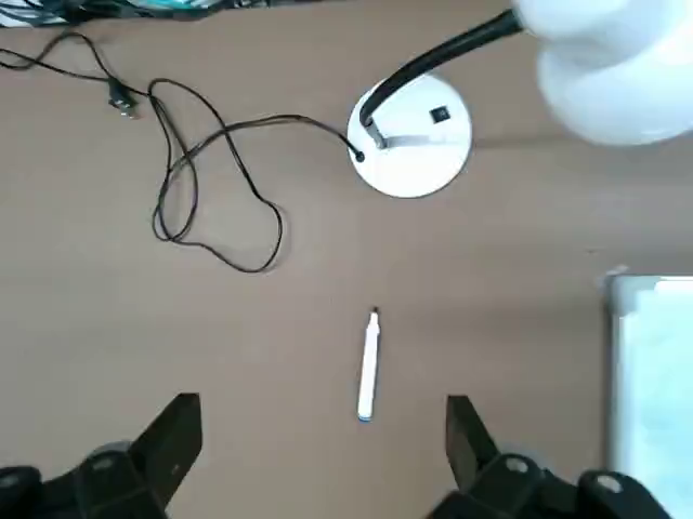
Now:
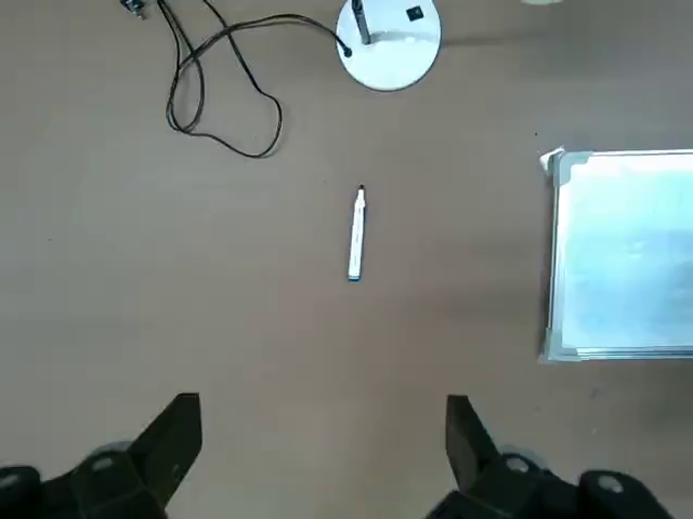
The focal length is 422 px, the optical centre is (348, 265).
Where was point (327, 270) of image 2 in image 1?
[333, 405]
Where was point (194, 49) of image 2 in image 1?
[188, 150]
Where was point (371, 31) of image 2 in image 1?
[387, 135]
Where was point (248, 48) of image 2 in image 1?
[247, 149]
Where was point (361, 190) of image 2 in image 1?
[374, 314]
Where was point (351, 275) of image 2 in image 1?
[361, 414]
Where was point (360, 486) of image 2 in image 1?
out of view
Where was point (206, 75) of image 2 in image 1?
[200, 177]
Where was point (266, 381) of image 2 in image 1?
out of view
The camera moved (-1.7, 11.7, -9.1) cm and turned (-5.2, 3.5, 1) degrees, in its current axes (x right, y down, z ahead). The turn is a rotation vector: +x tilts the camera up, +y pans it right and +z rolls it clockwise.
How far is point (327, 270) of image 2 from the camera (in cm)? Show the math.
Match in image 1: (333, 405)
Lens distortion: small
With the camera's turn undone = (333, 405) rotated by (5.2, -3.5, -1) degrees = (310, 365)
Parallax in y = 365 − 270 = 95 px
Pixels from centre = 365 − 265 = 100 px
Depth = (focal length × move down − pixels from centre × move ahead) ÷ parallax = (422 × 11.7 − 100 × (-9.1)) ÷ 95 = (4937.4 − (-910)) ÷ 95 = 5847.4 ÷ 95 = 61.6 cm
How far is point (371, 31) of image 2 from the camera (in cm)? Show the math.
Match in image 1: (387, 135)
Lens distortion: small
With the camera's turn undone = (387, 135) rotated by (5.2, -3.5, -1) degrees = (359, 92)
Parallax in y = 92 − 31 = 61 px
Pixels from centre = 92 − 265 = -173 px
Depth = (focal length × move down − pixels from centre × move ahead) ÷ parallax = (422 × 11.7 − (-173) × (-9.1)) ÷ 61 = (4937.4 − 1574.3) ÷ 61 = 3363.1 ÷ 61 = 55.1 cm
